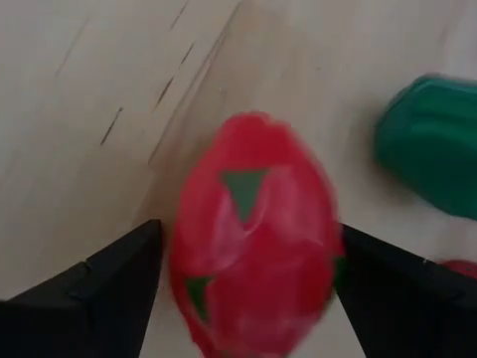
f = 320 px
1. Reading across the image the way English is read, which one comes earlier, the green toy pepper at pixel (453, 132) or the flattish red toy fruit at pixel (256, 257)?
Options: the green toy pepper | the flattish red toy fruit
the flattish red toy fruit
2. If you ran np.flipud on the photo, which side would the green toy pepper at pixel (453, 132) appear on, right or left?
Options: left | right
right
